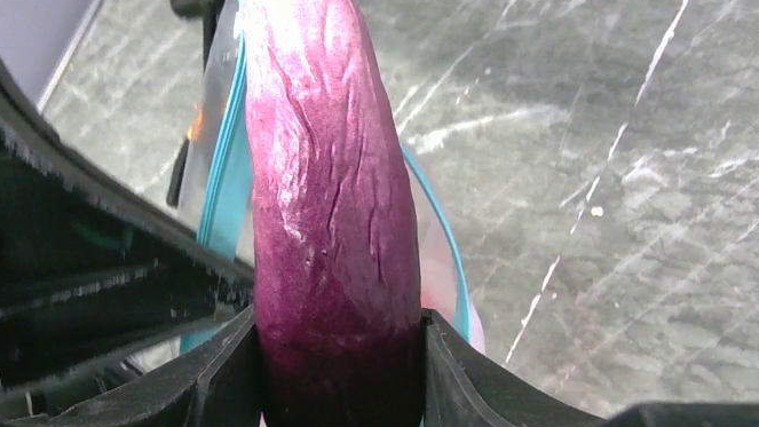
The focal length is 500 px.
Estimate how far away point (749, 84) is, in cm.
30.3
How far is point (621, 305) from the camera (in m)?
0.302
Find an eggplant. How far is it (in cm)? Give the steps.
Location: (334, 222)
Edges: (254, 242), (416, 233)
Size in the image = sqrt((416 - 254)**2 + (242 - 233)**2) = 162 px
Physical size ~ 3.7 cm
Depth = focal length * physical size / size in the image = 500 * 3.7 / 162 = 11.4 cm
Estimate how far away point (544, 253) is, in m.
0.322
